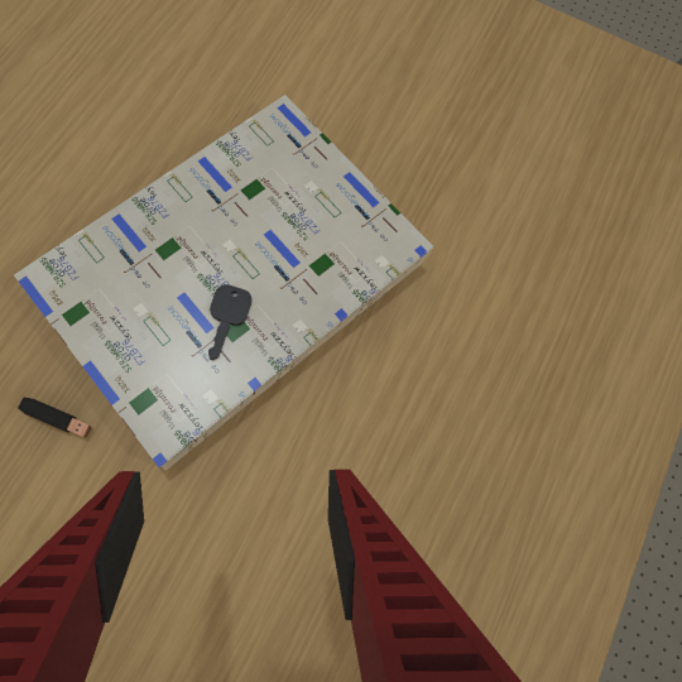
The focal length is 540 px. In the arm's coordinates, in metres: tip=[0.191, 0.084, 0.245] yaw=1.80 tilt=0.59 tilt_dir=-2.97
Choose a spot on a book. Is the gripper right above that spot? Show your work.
Book: at (202, 239)
Going straight down, the gripper lands at: (241, 497)
Error right in the picture ≈ -0.027 m
Error up in the picture ≈ 0.165 m
Picture right, in the arm's axes = (cos(yaw), sin(yaw)) = (cos(1.80), sin(1.80)) = (-0.227, 0.974)
Picture up, in the arm's axes = (-sin(yaw), cos(yaw)) = (-0.974, -0.227)
Move = error right · picture right + error up · picture up = -0.027 · (-0.227, 0.974) + 0.165 · (-0.974, -0.227) = (-0.155, -0.064) m
Target = tip + move = (0.191, 0.084) + (-0.155, -0.064) = (0.036, 0.020) m
Length of the move = √((-0.155)² + (-0.064)²) = 0.168 m
Lined up (within 0.02 m)? 0.168 ≥ 0.02, so no
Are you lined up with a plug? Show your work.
Plug: at (53, 417)
Going straight down, the gripper lands at: (241, 497)
Error right in the picture ≈ -0.119 m
Error up in the picture ≈ 0.049 m
Picture right, in the arm's axes = (cos(yaw), sin(yaw)) = (cos(1.80), sin(1.80)) = (-0.227, 0.974)
Picture up, in the arm's axes = (-sin(yaw), cos(yaw)) = (-0.974, -0.227)
Move = error right · picture right + error up · picture up = -0.119 · (-0.227, 0.974) + 0.049 · (-0.974, -0.227) = (-0.021, -0.127) m
Target = tip + move = (0.191, 0.084) + (-0.021, -0.127) = (0.170, -0.043) m
Length of the move = √((-0.021)² + (-0.127)²) = 0.129 m
Lined up (within 0.02 m)? 0.129 ≥ 0.02, so no
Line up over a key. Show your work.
Key: at (227, 313)
Going straight down, the gripper lands at: (241, 497)
Error right in the picture ≈ -0.010 m
Error up in the picture ≈ 0.111 m
Picture right, in the arm's axes = (cos(yaw), sin(yaw)) = (cos(1.80), sin(1.80)) = (-0.227, 0.974)
Picture up, in the arm's axes = (-sin(yaw), cos(yaw)) = (-0.974, -0.227)
Move = error right · picture right + error up · picture up = -0.010 · (-0.227, 0.974) + 0.111 · (-0.974, -0.227) = (-0.106, -0.035) m
Target = tip + move = (0.191, 0.084) + (-0.106, -0.035) = (0.085, 0.049) m
Length of the move = √((-0.106)² + (-0.035)²) = 0.112 m
Lined up to begin with (within 0.02 m)? 0.112 ≥ 0.02, so no
